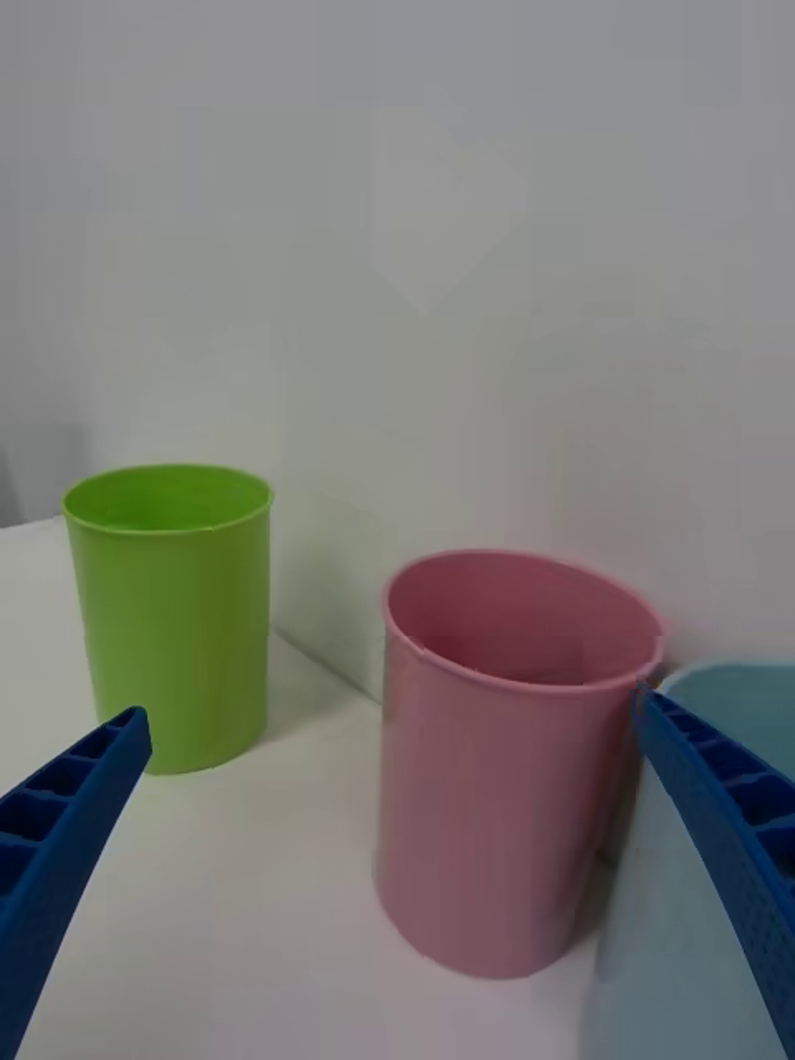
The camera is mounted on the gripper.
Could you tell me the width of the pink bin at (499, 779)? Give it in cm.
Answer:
~14.3 centimetres.
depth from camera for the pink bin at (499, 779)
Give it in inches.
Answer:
~13.4 inches.
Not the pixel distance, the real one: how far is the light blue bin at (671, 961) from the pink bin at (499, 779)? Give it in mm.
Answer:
~107 millimetres.
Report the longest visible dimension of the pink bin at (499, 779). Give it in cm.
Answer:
~27.0 centimetres.
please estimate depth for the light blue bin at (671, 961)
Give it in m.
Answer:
~0.284 metres.
